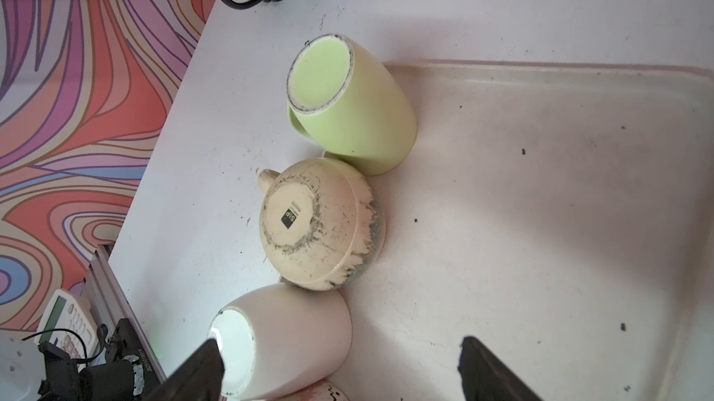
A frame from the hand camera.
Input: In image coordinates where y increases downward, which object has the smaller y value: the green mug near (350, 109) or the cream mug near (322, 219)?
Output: the green mug
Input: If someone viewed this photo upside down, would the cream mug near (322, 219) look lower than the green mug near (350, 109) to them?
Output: no
